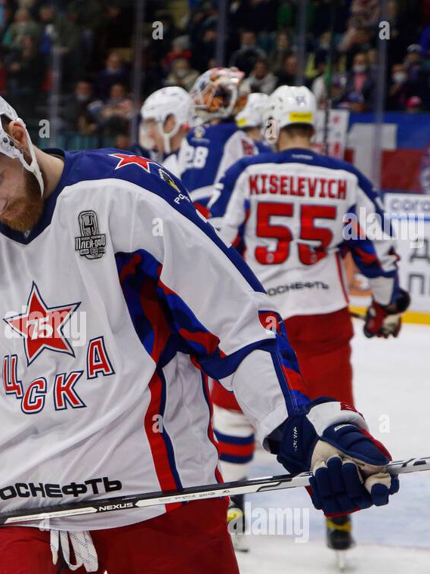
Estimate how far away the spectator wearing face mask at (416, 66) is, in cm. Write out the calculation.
Endpoints: (409, 45), (421, 80)
Real span ≈ 29.7 cm
Apparent span = √((421 − 409)² + (80 − 45)²) = 37 px
Focal length ≈ 1180 px
Distance from the camera = focal length × real span ÷ apparent span = 1180 × 29.7 ÷ 37 = 947.2 cm
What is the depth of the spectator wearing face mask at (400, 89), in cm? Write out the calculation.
Endpoints: (404, 63), (398, 110)
Real span ≈ 37.7 cm
Apparent span = √((404 − 398)² + (110 − 63)²) = 47 px
Distance from the camera = focal length × real span ÷ apparent span = 1180 × 37.7 ÷ 47 = 946.5 cm
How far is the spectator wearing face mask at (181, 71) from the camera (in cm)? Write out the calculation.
Endpoints: (184, 56), (172, 85)
Real span ≈ 26.3 cm
Apparent span = √((184 − 172)² + (85 − 56)²) = 31 px
Distance from the camera = focal length × real span ÷ apparent span = 1180 × 26.3 ÷ 31 = 1001.1 cm
